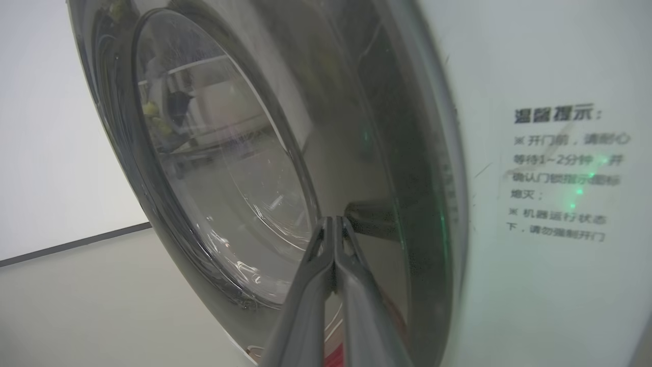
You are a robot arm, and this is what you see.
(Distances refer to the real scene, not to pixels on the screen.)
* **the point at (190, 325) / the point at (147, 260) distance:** 50.6 centimeters.
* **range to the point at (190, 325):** 67.4 centimeters.
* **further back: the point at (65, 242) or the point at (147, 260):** The point at (65, 242).
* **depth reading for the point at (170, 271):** 91.4 centimeters.
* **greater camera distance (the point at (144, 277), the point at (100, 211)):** The point at (100, 211).
